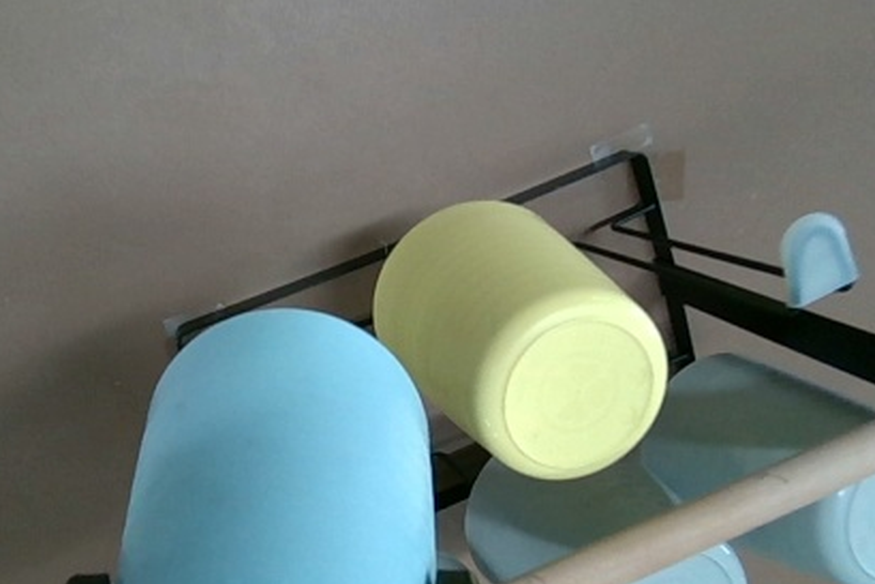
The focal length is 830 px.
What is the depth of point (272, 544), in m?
0.131
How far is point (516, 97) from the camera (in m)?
0.374
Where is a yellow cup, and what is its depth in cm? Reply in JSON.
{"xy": [529, 349], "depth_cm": 22.1}
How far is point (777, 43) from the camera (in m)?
0.394
